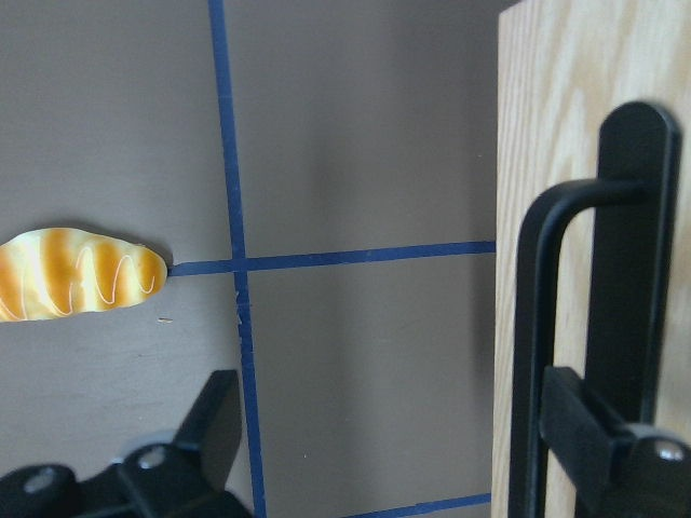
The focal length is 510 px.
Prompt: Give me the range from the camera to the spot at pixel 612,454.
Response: 10.6 cm.

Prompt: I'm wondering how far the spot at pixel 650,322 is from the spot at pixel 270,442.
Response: 32.5 cm.

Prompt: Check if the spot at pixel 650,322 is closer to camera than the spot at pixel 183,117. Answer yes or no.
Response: Yes.

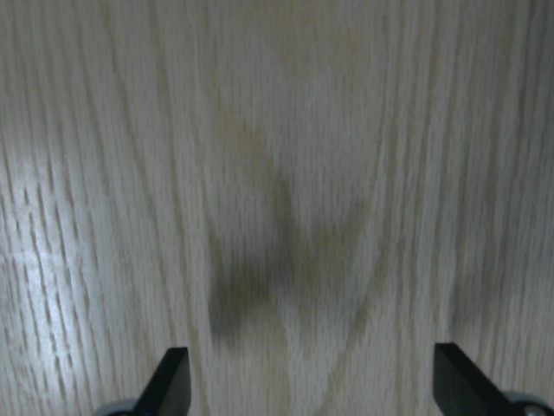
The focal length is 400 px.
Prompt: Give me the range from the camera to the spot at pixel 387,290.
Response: 17.9 cm.

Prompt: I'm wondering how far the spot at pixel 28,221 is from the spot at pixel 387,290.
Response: 15.5 cm.

